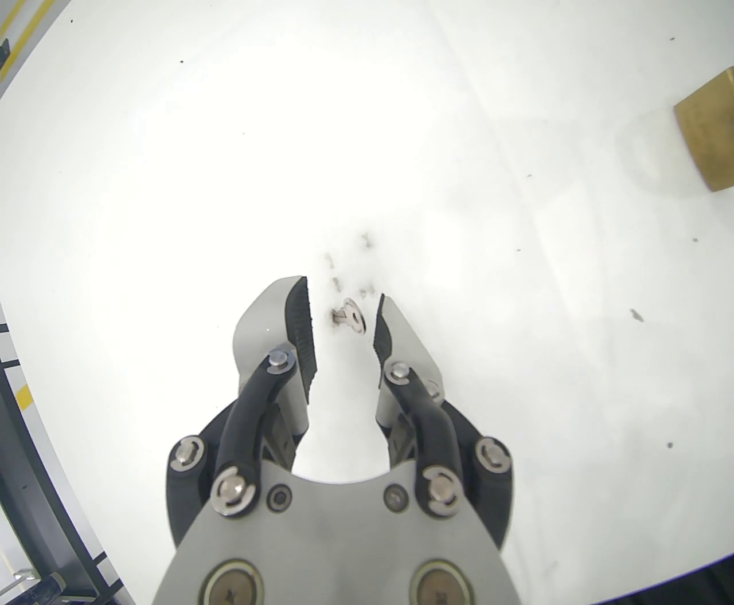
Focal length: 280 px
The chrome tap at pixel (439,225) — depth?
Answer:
chrome tap not visible
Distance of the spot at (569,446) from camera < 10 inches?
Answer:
yes
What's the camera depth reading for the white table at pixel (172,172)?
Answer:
approx. 7.3 inches
